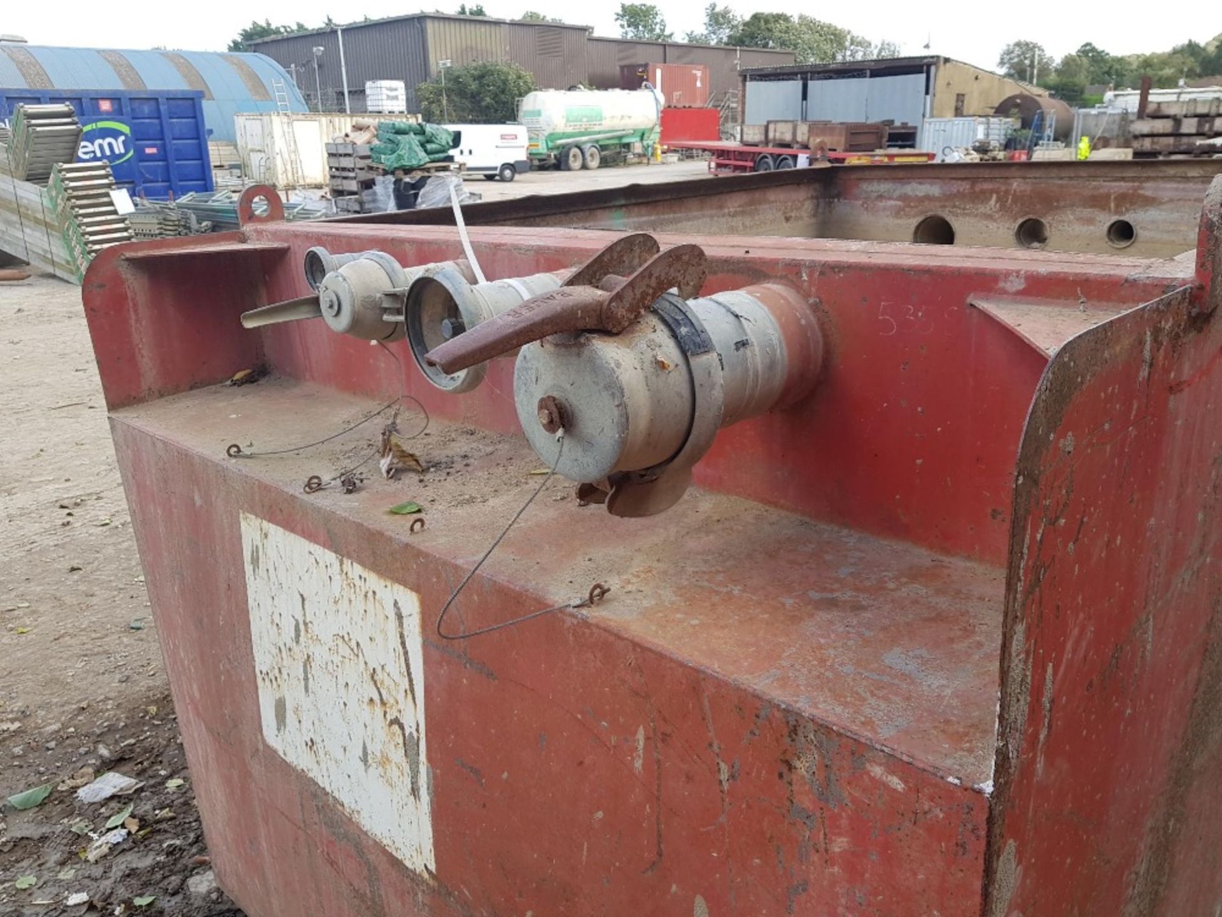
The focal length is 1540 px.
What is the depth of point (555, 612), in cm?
180.8
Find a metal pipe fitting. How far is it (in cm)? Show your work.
Pixel: (461, 314)
Opposite edges: (411, 349), (567, 270)
Span in pixels = sqrt((567 - 411)**2 + (349 - 270)**2) = 175 px
Real span ~ 21.8 cm
Depth = focal length * real span / span in pixels = 1540 * 21.8 / 175 = 191.8 cm
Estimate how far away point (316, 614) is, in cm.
220.7
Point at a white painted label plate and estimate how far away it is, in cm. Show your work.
Pixel: (342, 684)
Opposite edges: (264, 519), (421, 872)
Span in pixels = sqrt((421 - 264)**2 + (872 - 519)**2) = 386 px
Real span ~ 54.9 cm
Depth = focal length * real span / span in pixels = 1540 * 54.9 / 386 = 219.0 cm
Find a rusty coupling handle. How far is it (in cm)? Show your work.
Pixel: (580, 302)
Opposite edges: (427, 361), (702, 253)
Span in pixels = sqrt((702 - 427)**2 + (361 - 253)**2) = 295 px
Real span ~ 31.4 cm
Depth = focal length * real span / span in pixels = 1540 * 31.4 / 295 = 163.9 cm
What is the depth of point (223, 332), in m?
2.77
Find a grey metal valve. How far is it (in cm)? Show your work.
Pixel: (645, 370)
Opposite edges: (426, 360), (821, 345)
Span in pixels = sqrt((821 - 426)**2 + (360 - 345)**2) = 395 px
Real span ~ 43.1 cm
Depth = focal length * real span / span in pixels = 1540 * 43.1 / 395 = 168.0 cm
